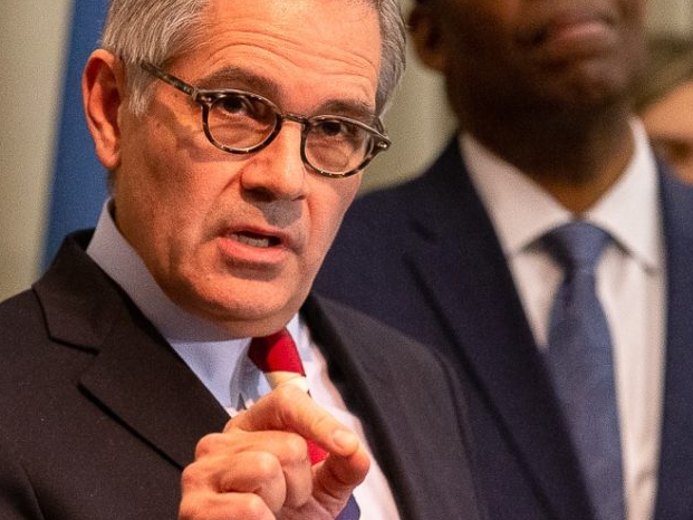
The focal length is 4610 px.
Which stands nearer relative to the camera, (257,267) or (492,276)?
(257,267)

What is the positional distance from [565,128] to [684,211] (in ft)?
0.79

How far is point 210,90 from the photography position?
13.8ft

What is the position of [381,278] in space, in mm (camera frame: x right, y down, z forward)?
(50, 27, 6679)

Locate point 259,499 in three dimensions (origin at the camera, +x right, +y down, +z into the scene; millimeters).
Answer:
(-62, 172, 3308)

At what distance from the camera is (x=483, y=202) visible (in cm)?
689

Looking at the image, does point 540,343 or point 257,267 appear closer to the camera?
point 257,267

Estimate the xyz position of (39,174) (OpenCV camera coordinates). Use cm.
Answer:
(-59, -17, 891)

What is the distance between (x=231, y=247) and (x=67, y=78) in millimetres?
4032

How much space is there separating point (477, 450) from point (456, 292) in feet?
1.08

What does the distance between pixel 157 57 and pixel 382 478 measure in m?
0.55

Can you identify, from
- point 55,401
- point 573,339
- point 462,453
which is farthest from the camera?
point 573,339

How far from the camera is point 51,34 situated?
8941 mm

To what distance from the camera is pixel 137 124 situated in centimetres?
434

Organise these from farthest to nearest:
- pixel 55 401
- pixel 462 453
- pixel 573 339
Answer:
pixel 573 339, pixel 462 453, pixel 55 401

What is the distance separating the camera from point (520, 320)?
21.6 feet

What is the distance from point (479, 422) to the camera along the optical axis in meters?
6.44

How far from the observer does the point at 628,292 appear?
685 cm

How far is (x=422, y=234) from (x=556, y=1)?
0.41 metres

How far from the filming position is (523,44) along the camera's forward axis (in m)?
6.87

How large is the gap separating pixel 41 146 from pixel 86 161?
88 centimetres

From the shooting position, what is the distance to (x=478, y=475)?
5.97 meters
